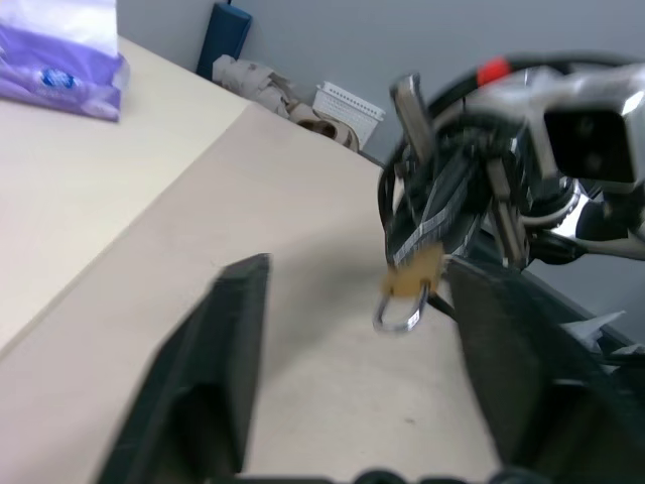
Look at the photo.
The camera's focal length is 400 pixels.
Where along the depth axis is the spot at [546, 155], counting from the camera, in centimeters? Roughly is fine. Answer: 19 centimeters
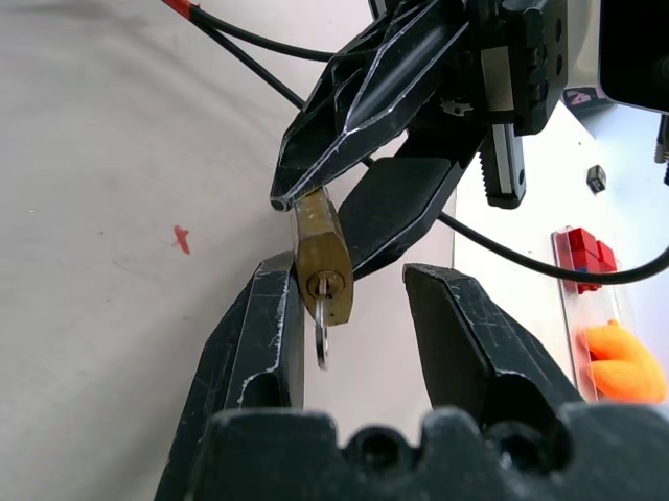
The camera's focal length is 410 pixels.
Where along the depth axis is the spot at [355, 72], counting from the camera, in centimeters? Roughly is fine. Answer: 9 centimeters
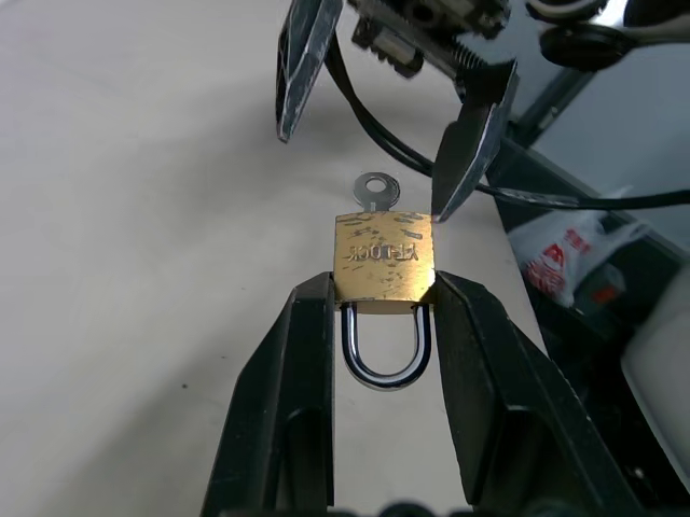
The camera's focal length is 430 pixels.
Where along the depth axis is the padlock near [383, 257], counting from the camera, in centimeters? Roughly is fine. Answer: 10 centimeters
